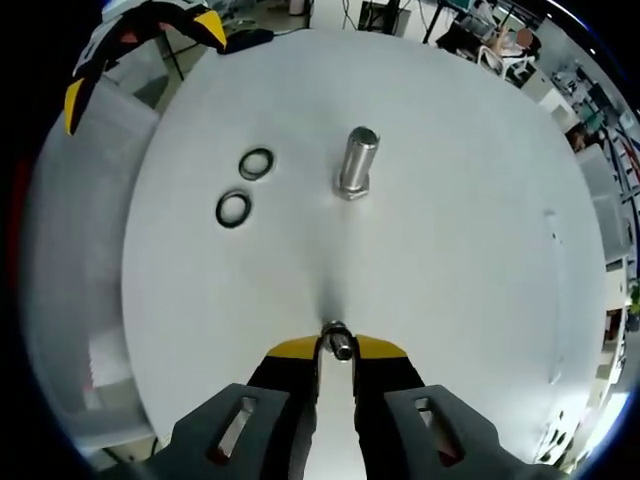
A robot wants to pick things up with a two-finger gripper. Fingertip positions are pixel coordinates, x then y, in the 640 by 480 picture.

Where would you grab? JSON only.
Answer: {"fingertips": [[329, 156], [383, 174]]}

